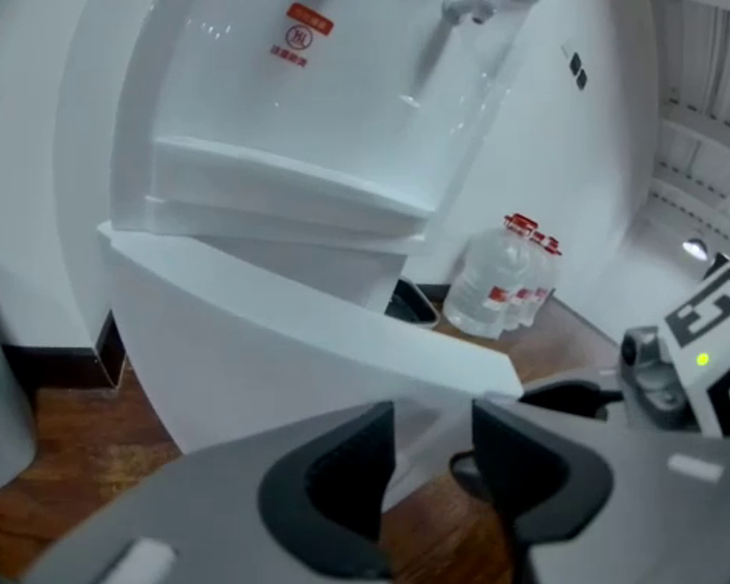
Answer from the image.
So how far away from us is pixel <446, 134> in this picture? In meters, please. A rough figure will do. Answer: Somewhere near 0.19 meters.
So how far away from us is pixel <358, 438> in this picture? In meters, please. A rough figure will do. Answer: Somewhere near 0.07 meters.
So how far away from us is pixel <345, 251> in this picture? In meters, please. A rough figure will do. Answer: Somewhere near 0.22 meters.
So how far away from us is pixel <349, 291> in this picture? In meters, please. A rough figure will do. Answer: Somewhere near 0.27 meters.
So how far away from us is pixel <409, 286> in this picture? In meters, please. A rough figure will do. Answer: Somewhere near 0.64 meters.
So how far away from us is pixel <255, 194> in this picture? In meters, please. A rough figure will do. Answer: Somewhere near 0.13 meters.
